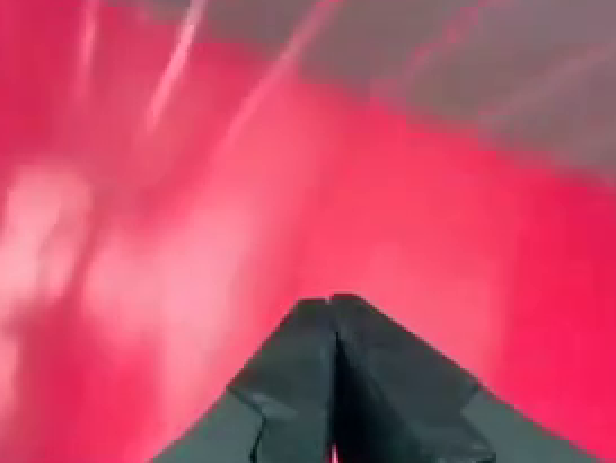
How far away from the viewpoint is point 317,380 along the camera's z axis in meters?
0.076

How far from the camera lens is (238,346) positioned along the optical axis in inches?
8.75

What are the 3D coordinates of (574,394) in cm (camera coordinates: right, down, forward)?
(9.0, 5.5, 25.4)

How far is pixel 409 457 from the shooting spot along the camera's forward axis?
68 mm

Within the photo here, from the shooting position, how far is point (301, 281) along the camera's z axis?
232 mm

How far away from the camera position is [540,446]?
2.52 inches

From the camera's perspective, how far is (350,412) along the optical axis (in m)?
0.089

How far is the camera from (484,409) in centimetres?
7.0

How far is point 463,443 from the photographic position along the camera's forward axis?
64mm

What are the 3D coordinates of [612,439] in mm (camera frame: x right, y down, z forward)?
(103, 70, 255)

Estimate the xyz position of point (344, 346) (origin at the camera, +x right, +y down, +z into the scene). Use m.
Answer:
(0.004, 0.014, 0.088)

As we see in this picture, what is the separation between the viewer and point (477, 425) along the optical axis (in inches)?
2.62
